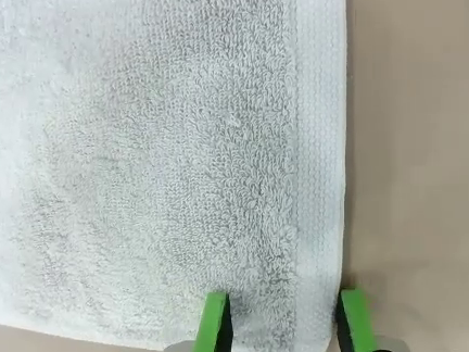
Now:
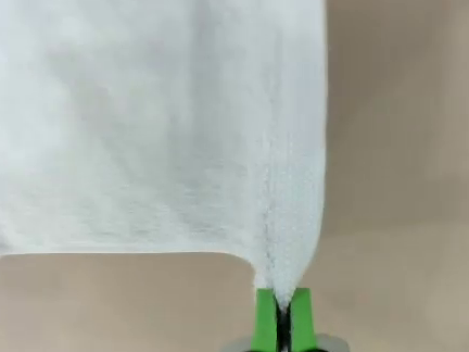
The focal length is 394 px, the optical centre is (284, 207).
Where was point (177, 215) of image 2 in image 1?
[8, 291]
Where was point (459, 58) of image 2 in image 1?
[403, 72]
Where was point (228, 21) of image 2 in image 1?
[28, 37]
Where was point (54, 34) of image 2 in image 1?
out of view
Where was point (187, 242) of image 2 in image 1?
[25, 322]
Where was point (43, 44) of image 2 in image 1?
out of view
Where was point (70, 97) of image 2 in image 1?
out of view
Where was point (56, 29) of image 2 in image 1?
out of view
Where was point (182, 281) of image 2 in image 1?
out of view
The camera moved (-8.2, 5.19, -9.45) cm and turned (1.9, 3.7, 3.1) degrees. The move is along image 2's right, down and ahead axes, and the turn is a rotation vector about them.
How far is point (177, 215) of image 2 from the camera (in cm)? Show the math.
Match in image 1: (8, 291)
Lens distortion: too large to triangulate
Estimated depth ≈ 25.1 cm
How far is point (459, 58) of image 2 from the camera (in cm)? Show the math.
Match in image 1: (403, 72)
Lens distortion: too large to triangulate
Estimated depth ≈ 22.2 cm
